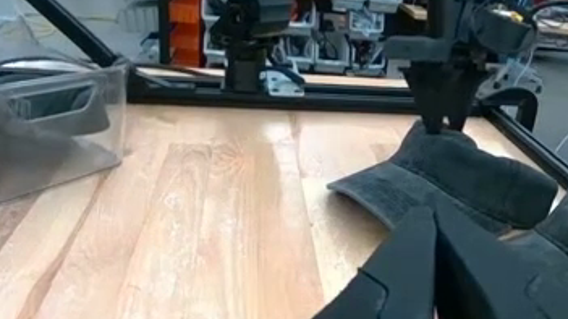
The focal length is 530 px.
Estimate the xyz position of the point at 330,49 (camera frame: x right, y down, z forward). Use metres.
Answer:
(0.222, -0.508, 2.412)

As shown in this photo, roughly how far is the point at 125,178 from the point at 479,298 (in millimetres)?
520

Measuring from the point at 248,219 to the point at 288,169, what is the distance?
11.3cm

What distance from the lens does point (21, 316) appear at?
376 mm

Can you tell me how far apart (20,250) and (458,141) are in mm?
385

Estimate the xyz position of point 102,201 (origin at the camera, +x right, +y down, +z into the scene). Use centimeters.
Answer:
(-16.1, 3.7, 51.4)

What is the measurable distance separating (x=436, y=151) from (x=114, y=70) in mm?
318

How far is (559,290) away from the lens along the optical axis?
64 mm

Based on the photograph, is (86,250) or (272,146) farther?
(272,146)

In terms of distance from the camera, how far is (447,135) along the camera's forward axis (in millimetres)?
514

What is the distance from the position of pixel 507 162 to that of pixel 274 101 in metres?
0.373

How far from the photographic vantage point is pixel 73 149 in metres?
0.536

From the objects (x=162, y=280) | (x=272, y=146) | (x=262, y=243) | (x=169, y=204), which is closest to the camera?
(x=162, y=280)

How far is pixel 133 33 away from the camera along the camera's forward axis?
280.0 centimetres

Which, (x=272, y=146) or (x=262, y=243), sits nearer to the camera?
(x=262, y=243)

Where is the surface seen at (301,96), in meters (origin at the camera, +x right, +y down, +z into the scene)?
(0.028, -0.091, 0.765)

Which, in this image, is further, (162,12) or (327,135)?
(162,12)

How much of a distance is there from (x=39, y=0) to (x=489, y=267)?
753 millimetres

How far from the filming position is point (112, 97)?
542 mm

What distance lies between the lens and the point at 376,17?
2291mm

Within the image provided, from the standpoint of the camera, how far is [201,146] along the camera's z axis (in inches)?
24.87

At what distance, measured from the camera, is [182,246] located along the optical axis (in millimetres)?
451

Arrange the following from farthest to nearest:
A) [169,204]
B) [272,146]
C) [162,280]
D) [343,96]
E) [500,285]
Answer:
[343,96] > [272,146] > [169,204] > [162,280] > [500,285]
